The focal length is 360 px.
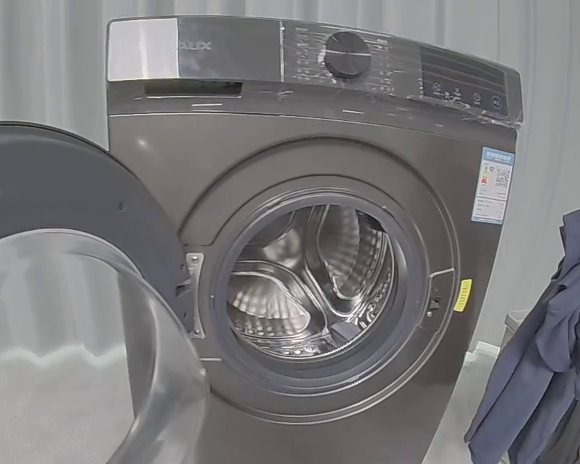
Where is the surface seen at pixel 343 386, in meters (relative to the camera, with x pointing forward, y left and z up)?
(0.572, -0.097, -0.253)

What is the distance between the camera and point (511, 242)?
133.5 centimetres

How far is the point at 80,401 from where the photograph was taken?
291mm

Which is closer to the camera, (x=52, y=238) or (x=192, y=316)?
(x=52, y=238)

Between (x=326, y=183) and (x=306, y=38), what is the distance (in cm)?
18.8

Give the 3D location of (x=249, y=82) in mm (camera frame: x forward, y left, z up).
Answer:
(431, 43, 182)

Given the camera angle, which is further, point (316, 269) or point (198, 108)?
point (316, 269)

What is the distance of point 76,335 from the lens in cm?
28.3

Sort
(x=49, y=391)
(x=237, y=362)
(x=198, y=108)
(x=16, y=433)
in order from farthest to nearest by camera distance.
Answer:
1. (x=237, y=362)
2. (x=198, y=108)
3. (x=49, y=391)
4. (x=16, y=433)

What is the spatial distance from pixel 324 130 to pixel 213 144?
0.140 m

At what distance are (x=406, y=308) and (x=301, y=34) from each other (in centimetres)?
41.7

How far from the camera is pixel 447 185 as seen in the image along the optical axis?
1.718ft

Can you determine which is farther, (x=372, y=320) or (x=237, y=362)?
(x=372, y=320)

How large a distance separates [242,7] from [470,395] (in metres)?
1.360

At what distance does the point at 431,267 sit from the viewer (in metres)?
0.558

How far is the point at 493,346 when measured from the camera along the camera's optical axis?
140.1 cm

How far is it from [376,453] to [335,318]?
331 mm

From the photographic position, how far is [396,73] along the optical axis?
46.8cm

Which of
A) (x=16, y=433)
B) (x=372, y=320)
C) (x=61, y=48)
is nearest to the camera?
(x=16, y=433)

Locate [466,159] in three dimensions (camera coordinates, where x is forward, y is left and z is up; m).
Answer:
(0.520, -0.257, 0.110)

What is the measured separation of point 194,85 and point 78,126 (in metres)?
0.654

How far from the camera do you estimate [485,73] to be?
0.499m

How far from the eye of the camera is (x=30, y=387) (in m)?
0.237
